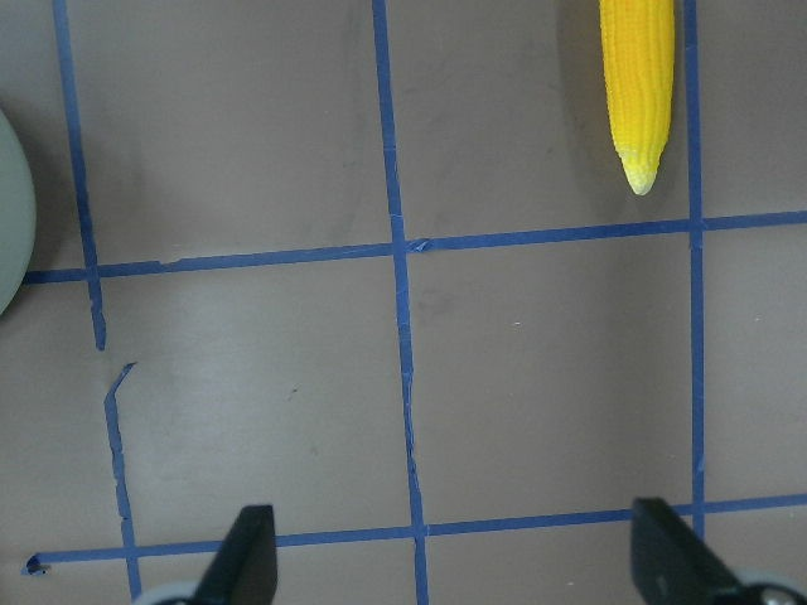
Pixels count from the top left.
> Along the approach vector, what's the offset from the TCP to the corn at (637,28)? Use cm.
26.8 cm.
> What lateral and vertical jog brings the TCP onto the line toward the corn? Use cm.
Right 14.5 cm and up 22.2 cm.
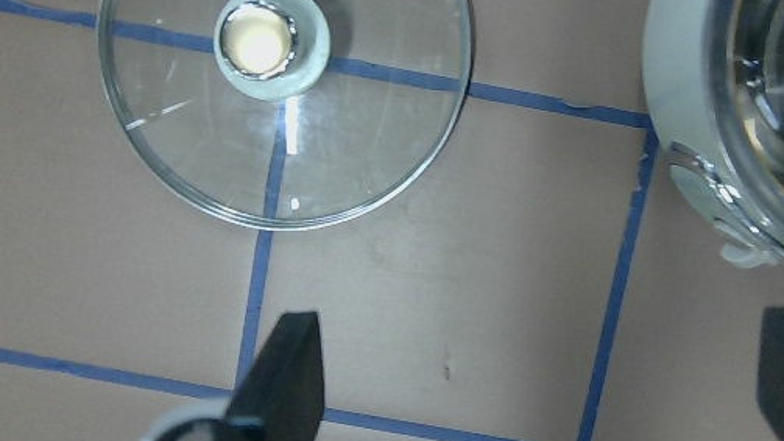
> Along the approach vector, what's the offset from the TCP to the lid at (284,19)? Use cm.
26.4 cm.
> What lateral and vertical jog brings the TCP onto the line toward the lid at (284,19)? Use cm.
Left 13.1 cm and up 6.0 cm.
